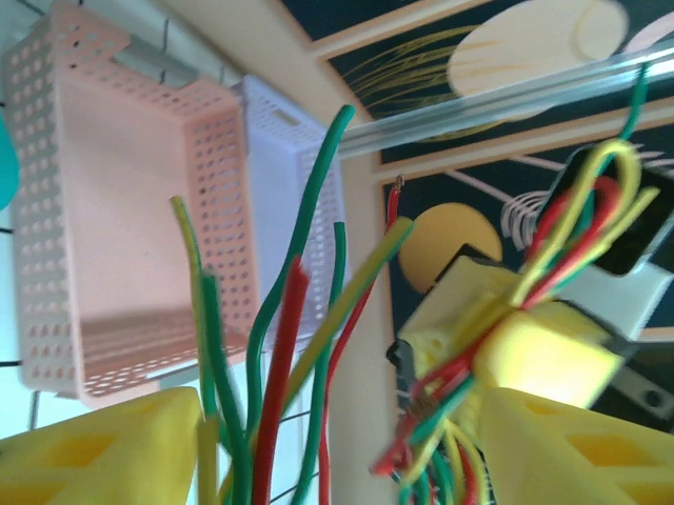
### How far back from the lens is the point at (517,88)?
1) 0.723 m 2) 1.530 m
1

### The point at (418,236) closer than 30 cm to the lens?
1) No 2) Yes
1

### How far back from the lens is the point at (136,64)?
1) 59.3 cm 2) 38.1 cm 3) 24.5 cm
2

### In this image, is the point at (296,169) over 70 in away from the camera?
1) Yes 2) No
2

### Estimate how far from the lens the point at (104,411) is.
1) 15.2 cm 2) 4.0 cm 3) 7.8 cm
3

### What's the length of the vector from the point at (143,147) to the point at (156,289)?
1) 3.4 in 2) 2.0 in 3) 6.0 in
3

